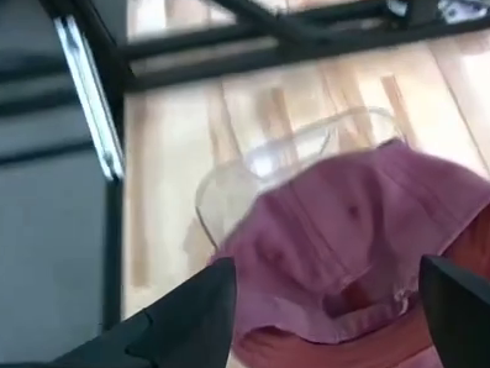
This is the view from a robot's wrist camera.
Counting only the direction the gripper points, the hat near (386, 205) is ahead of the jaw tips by 14 cm.
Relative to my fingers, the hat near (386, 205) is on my right.
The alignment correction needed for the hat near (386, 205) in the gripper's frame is 5 cm right and 3 cm down.
